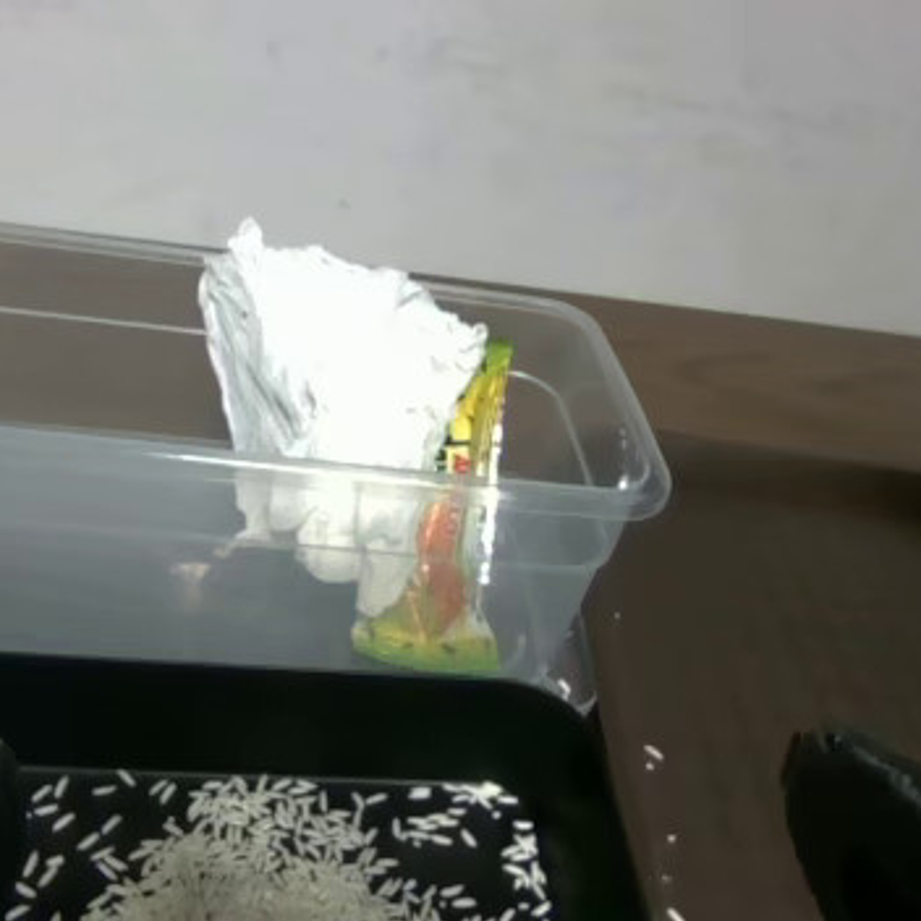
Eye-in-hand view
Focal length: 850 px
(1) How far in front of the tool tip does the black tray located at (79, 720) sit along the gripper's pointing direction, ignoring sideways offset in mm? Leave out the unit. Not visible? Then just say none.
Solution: 124
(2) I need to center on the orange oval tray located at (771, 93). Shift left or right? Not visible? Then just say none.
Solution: none
